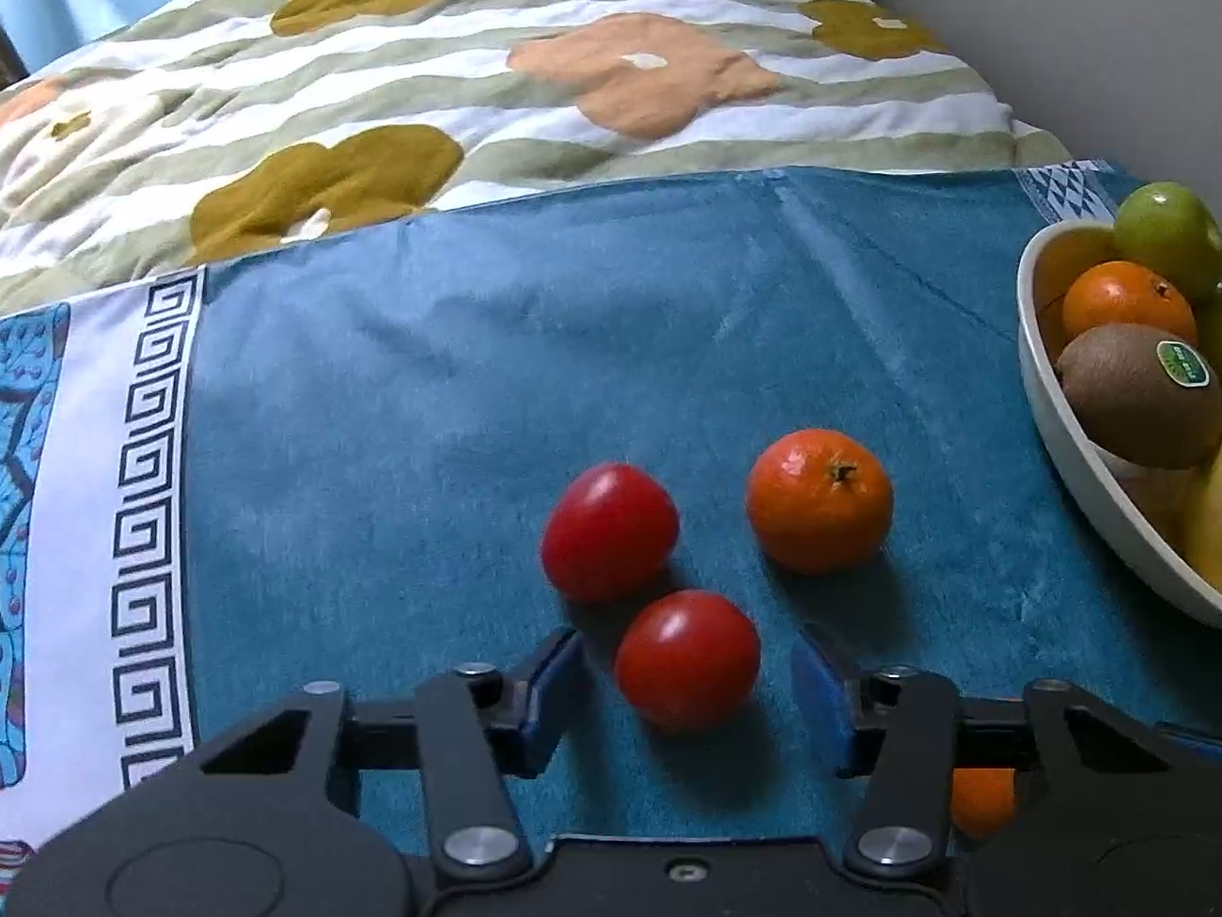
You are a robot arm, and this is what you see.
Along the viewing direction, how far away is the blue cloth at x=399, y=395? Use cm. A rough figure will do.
About 20 centimetres
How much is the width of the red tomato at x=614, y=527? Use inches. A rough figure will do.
About 1 inch
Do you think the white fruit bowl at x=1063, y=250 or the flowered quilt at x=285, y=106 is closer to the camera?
The white fruit bowl
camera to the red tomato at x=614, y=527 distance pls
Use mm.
About 161 millimetres
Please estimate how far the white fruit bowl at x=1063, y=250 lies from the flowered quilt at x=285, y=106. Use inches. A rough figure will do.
About 29 inches
